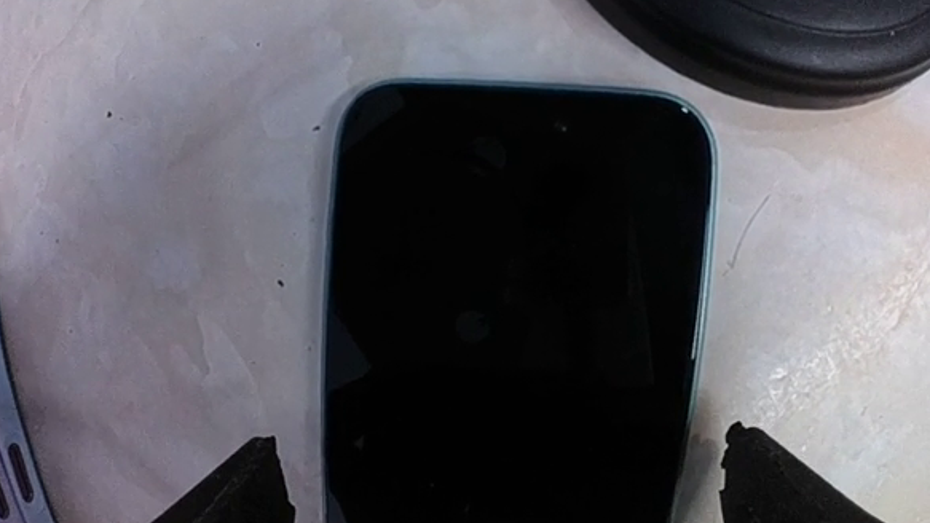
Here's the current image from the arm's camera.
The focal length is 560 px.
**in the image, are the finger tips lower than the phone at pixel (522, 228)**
Yes

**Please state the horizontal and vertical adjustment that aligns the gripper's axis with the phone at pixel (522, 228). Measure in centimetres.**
Right 0.3 cm, up 3.7 cm

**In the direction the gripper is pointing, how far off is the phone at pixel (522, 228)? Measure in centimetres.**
Approx. 2.5 cm

